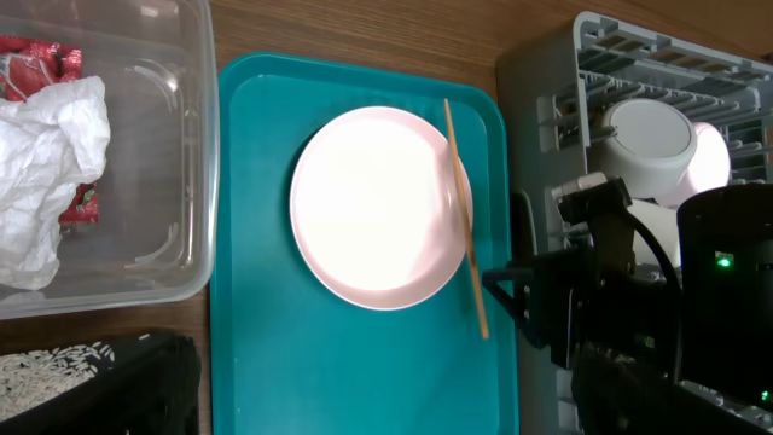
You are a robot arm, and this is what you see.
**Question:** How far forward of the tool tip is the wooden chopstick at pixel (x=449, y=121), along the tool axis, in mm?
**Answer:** approximately 344 mm

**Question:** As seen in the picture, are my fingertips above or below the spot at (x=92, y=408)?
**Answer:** above

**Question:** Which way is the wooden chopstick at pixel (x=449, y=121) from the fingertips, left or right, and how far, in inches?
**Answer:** right 2.6 in

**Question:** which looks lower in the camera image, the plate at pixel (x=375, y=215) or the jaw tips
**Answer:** the jaw tips

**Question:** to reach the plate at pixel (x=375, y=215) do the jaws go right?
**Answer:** no

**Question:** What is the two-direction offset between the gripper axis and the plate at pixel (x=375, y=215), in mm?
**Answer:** left 12 mm and down 89 mm

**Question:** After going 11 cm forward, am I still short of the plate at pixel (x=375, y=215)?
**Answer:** yes

